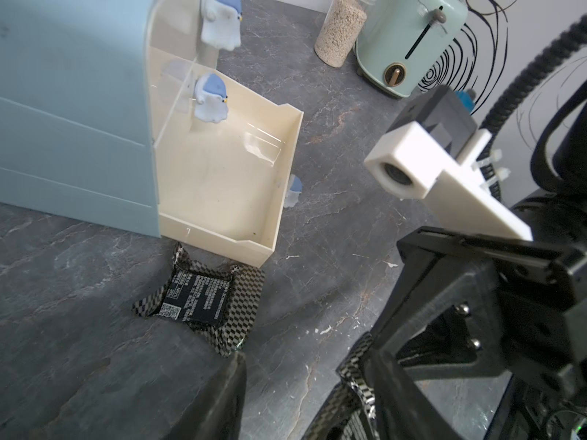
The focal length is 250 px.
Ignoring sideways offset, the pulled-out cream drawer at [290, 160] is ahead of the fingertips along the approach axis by 0.18 m.
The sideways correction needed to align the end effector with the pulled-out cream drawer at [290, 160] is 0.02 m to the left.
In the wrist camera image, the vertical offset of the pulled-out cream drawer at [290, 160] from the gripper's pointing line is 0.03 m up.
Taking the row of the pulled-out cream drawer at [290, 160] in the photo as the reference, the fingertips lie below it.
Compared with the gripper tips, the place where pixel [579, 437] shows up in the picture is lower.
